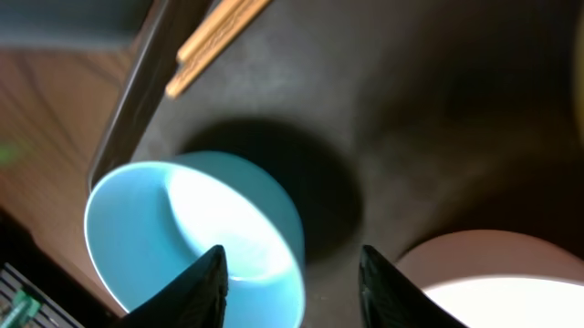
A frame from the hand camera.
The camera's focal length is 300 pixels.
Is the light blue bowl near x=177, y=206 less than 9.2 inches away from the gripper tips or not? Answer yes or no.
Yes
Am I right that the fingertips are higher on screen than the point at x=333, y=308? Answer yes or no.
Yes
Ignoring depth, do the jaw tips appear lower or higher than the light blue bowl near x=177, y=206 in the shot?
Lower
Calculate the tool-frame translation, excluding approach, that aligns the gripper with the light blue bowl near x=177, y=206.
Left 2.8 inches and down 1.3 inches
